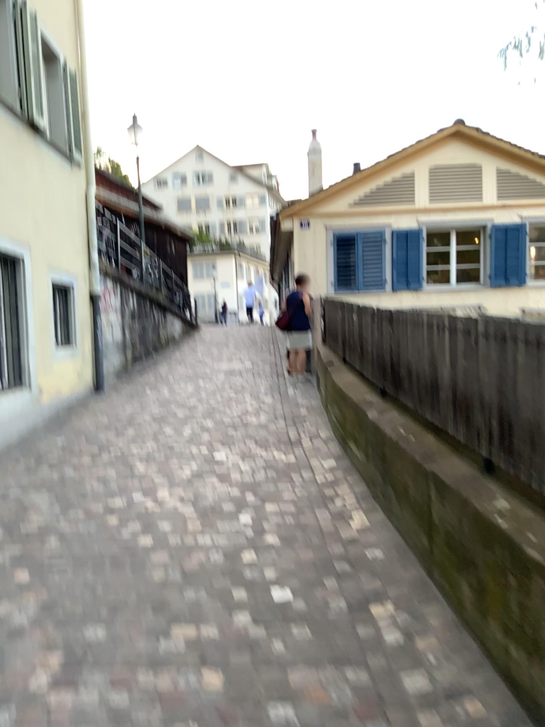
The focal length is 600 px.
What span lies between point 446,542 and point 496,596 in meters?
0.51

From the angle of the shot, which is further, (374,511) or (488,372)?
(374,511)

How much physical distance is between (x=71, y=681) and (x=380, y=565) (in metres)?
1.56

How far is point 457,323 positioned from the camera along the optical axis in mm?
2742

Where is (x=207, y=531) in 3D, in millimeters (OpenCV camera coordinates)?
(-373, 1022, 3504)

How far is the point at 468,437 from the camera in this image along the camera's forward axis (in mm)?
2645

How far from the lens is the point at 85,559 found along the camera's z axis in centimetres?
312

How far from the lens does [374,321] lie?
4230mm

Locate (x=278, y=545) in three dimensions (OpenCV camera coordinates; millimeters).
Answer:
(38, 1051, 3334)

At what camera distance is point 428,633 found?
96.7 inches

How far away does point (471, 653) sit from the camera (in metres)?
2.28

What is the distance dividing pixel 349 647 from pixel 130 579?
3.69 ft

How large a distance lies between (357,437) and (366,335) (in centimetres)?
77

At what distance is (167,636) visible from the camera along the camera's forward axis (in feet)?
8.11

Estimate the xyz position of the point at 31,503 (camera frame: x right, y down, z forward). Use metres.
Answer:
(-1.56, 0.95, 3.90)

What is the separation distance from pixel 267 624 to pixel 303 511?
1.28 meters

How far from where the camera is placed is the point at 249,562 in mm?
3131

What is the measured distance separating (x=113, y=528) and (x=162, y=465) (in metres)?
1.23

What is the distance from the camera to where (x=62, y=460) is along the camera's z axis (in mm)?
4949
